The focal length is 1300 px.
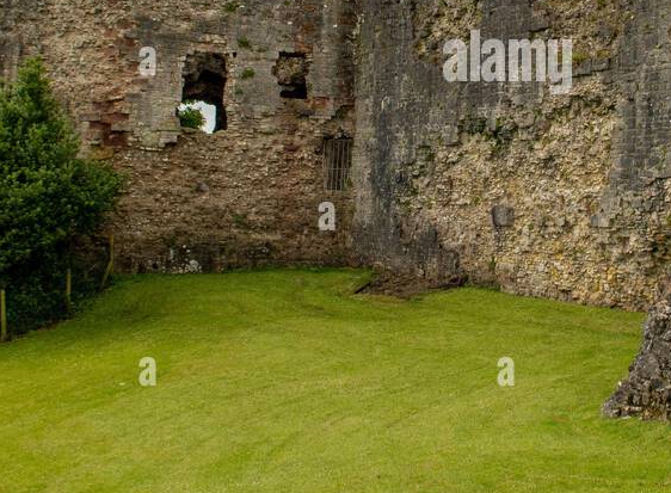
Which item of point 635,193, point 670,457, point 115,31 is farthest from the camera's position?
point 115,31

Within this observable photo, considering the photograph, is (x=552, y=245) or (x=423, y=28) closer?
(x=552, y=245)

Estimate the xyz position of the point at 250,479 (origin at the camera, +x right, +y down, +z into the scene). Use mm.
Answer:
(-860, 2407, 14085)

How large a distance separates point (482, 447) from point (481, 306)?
10.4 metres

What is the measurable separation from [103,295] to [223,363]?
8517 mm

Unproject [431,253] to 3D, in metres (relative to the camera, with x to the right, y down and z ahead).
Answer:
(2.06, 0.16, 28.06)

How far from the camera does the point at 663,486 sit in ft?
37.4

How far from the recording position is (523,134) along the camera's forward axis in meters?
24.7

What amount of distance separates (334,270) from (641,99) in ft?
38.6

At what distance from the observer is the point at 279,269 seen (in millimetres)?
31647

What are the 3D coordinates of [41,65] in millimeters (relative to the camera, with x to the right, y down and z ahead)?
(-6624, -4145, 30308)

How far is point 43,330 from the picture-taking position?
27642mm

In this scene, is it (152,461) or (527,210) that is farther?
(527,210)

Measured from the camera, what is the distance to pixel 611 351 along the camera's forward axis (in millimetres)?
18179

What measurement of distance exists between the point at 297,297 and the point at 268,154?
5282 millimetres

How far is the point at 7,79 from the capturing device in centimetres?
3259

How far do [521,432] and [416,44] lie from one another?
1603 centimetres

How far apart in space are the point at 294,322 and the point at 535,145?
18.4 ft

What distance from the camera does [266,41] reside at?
31.7 metres

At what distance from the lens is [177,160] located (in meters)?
31.5

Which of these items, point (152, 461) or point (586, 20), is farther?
point (586, 20)

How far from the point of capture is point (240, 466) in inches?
583

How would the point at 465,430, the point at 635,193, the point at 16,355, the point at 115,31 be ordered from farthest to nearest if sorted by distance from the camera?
the point at 115,31 → the point at 16,355 → the point at 635,193 → the point at 465,430
